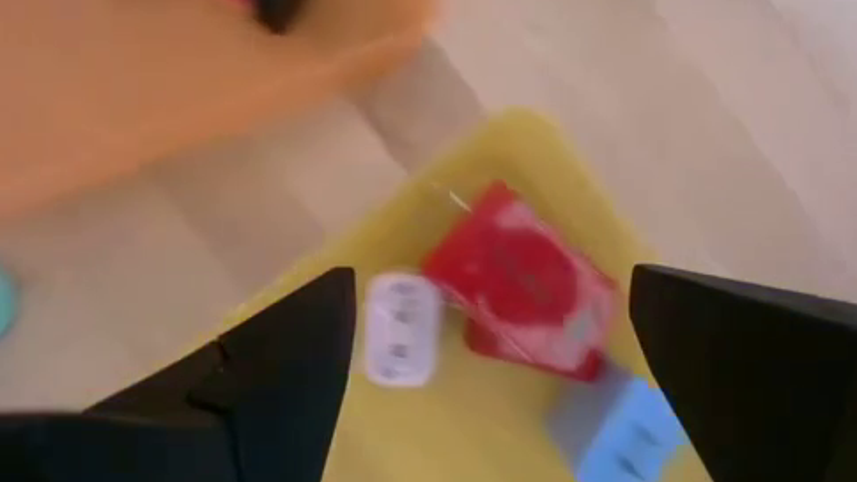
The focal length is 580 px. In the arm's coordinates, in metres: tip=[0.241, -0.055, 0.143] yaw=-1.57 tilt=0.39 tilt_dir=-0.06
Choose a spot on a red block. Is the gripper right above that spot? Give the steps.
Red block: pixel (516, 286)
Spot straight below the gripper: (466, 254)
Gap right in the picture ≈ 0.018 m
Gap up in the picture ≈ -0.012 m
Picture right, in the arm's axes = (cos(yaw), sin(yaw)) = (cos(-1.57), sin(-1.57)) = (0.001, -1.000)
Picture up, in the arm's axes = (-sin(yaw), cos(yaw)) = (1.000, 0.001)
Move = gap right * picture right + gap up * picture up = 0.018 * (0.001, -1.000) + (-0.012) * (1.000, 0.001) = (-0.012, -0.018) m
Target = tip + move = (0.241, -0.055) + (-0.012, -0.018) = (0.229, -0.073) m
Distance to move = sqrt((-0.012)^2 + (-0.018)^2) = 0.022 m
Lined up (within 0.02 m)? 0.022 >= 0.02, so no
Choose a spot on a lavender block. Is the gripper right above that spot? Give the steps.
Lavender block: pixel (627, 436)
Spot straight below the gripper: (466, 254)
Gap right in the picture ≈ 0.059 m
Gap up in the picture ≈ -0.066 m
Picture right, in the arm's axes = (cos(yaw), sin(yaw)) = (cos(-1.57), sin(-1.57)) = (0.001, -1.000)
Picture up, in the arm's axes = (-sin(yaw), cos(yaw)) = (1.000, 0.001)
Move = gap right * picture right + gap up * picture up = 0.059 * (0.001, -1.000) + (-0.066) * (1.000, 0.001) = (-0.066, -0.059) m
Target = tip + move = (0.241, -0.055) + (-0.066, -0.059) = (0.175, -0.114) m
Distance to move = sqrt((-0.066)^2 + (-0.059)^2) = 0.089 m
Lined up (within 0.02 m)? 0.089 >= 0.02, so no
